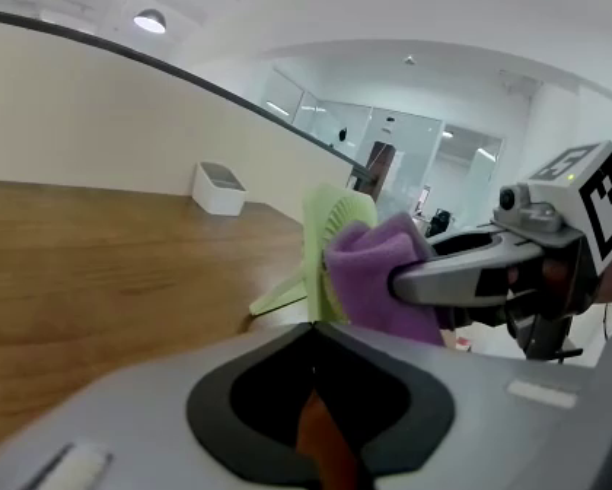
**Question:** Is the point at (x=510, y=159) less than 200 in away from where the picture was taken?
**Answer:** yep

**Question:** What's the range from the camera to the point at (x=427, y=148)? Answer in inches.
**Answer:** 113.7 in

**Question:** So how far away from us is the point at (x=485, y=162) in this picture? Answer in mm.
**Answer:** 2559 mm

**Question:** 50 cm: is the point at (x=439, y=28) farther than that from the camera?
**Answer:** yep

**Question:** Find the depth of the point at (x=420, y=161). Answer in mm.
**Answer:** 2989 mm

